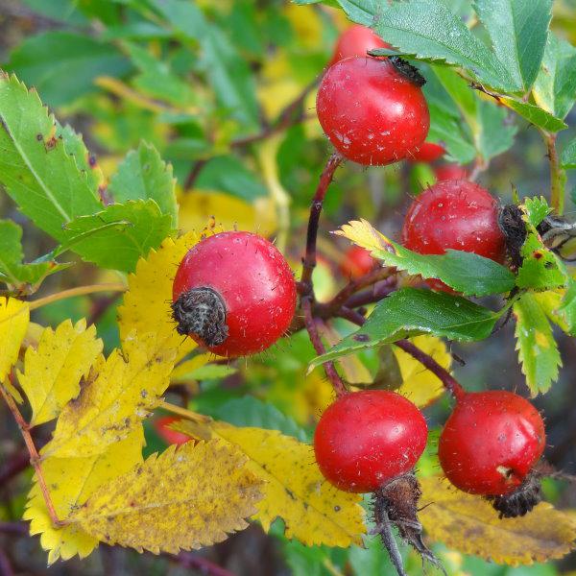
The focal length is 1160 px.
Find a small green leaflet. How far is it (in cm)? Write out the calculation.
Location: (417, 321)
Edges: (311, 363), (503, 311)
Apparent size = √((503 - 311)² + (363 - 311)²) = 199 px
True size ≈ 2.1 cm
Distance from the camera = focal length × true size / apparent size = 1160 × 2.1 / 199 = 12.2 cm
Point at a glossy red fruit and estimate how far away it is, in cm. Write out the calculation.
Location: (233, 294)
Edges: (226, 232), (241, 355)
Apparent size = √((241 - 226)² + (355 - 232)²) = 124 px
True size ≈ 1.3 cm
Distance from the camera = focal length × true size / apparent size = 1160 × 1.3 / 124 = 12.2 cm
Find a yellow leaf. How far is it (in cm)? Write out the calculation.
Location: (173, 499)
Edges: (77, 524), (257, 480)
Apparent size = √((257 - 77)² + (524 - 480)²) = 185 px
True size ≈ 2.0 cm
Distance from the camera = focal length × true size / apparent size = 1160 × 2.0 / 185 = 12.5 cm
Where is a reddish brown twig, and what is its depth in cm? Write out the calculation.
Location: (415, 354)
Edges: (343, 307), (466, 393)
Apparent size = √((466 - 343)² + (393 - 307)²) = 150 px
True size ≈ 1.7 cm
Distance from the camera = focal length × true size / apparent size = 1160 × 1.7 / 150 = 13.1 cm
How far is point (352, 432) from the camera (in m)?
0.120
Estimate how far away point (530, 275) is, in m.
0.119
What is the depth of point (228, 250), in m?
0.120
